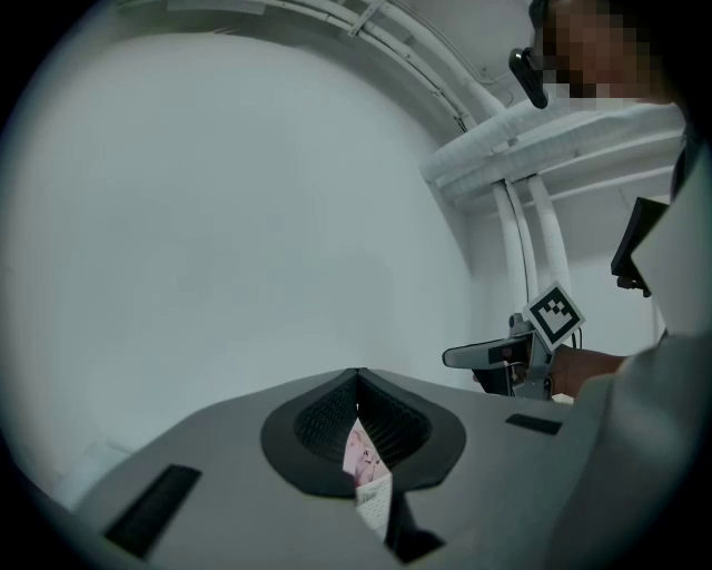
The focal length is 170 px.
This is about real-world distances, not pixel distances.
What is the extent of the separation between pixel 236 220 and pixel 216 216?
0.049 metres

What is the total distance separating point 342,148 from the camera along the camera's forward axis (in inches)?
19.95

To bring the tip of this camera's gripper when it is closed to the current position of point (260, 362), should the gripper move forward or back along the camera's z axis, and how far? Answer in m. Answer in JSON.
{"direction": "forward", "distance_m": 0.204}

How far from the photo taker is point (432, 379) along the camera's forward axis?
2.063 feet

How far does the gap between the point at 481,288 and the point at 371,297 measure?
82.6cm

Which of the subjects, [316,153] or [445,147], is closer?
[316,153]

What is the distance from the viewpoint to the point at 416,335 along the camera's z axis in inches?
23.45

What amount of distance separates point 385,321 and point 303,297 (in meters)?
0.267

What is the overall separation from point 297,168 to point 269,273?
31.7 cm

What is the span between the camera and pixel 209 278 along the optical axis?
28.0 centimetres

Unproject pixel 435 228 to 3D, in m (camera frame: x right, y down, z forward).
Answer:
(0.382, -0.280, 0.757)

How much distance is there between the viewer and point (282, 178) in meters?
0.386

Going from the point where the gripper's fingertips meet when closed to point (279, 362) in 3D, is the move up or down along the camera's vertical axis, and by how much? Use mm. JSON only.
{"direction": "down", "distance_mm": 118}

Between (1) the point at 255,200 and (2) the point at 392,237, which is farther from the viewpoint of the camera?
(2) the point at 392,237

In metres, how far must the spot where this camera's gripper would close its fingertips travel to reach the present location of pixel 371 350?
0.393

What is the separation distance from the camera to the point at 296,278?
382 mm

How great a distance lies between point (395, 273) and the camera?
0.566 meters

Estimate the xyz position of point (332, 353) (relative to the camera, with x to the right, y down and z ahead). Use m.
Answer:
(-0.065, 0.173, 0.409)

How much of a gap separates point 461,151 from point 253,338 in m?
1.077

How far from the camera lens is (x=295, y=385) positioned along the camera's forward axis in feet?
0.261

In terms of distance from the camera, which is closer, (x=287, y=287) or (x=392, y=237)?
(x=287, y=287)

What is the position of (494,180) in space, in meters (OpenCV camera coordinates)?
(0.729, -0.560, 0.660)

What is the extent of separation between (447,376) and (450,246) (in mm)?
665

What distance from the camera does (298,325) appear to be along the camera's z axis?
0.372m

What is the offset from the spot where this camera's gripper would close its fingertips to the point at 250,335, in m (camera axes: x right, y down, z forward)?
(-0.232, 0.052, 0.202)

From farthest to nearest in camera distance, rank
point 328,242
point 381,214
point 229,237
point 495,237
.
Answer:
1. point 495,237
2. point 381,214
3. point 328,242
4. point 229,237

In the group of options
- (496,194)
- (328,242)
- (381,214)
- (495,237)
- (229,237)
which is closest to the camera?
(229,237)
